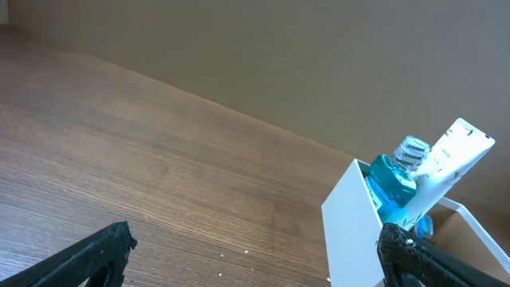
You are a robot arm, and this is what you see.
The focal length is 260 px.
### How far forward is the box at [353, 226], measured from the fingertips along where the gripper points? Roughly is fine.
17 centimetres.

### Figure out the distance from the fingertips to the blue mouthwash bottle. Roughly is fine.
27 centimetres.

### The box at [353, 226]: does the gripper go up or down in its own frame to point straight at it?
Down.

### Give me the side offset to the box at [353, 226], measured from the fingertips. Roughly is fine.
12 centimetres to the right.

